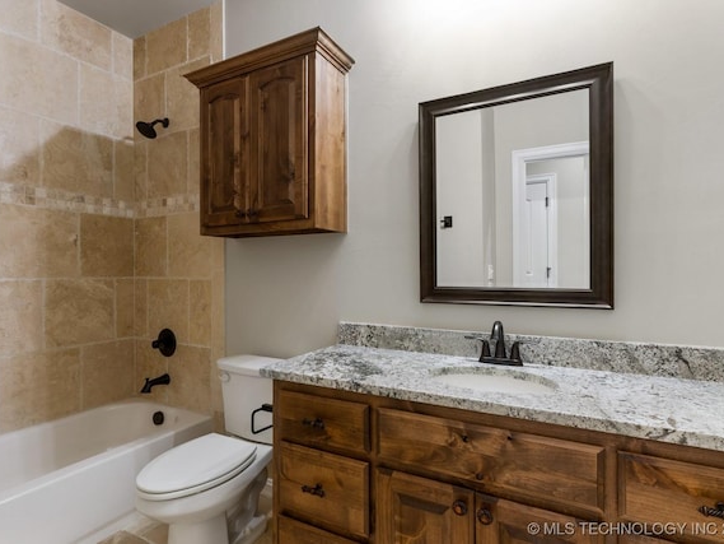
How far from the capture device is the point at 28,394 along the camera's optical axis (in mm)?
2015

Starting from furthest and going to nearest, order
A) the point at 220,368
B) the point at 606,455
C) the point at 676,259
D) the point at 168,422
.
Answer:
the point at 168,422 > the point at 220,368 > the point at 676,259 > the point at 606,455

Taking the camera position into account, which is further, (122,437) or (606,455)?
(122,437)

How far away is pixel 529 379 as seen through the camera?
131 centimetres

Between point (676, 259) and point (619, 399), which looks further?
point (676, 259)

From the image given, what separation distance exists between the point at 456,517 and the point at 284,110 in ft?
5.09

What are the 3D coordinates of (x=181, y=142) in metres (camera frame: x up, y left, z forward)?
(0.78, 1.09, 2.33)

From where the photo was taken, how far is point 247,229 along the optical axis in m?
1.75

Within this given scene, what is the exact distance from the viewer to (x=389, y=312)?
1.73m

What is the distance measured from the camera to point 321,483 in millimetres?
1237

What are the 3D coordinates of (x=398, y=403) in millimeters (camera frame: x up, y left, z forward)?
(-378, -105, 1135)

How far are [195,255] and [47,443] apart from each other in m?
1.26

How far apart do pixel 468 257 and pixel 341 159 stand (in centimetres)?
72

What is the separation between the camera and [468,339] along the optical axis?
154 centimetres

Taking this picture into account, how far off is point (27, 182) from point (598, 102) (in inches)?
104

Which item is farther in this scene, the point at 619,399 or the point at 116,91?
the point at 116,91

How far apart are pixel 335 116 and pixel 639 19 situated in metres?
1.12

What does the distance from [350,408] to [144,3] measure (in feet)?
8.14

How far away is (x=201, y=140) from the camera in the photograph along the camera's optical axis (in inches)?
72.9

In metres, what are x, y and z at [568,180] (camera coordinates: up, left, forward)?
(0.32, -0.73, 1.41)

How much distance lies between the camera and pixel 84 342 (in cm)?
227

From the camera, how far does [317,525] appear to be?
125 cm

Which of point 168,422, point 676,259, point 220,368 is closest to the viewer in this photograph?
point 676,259
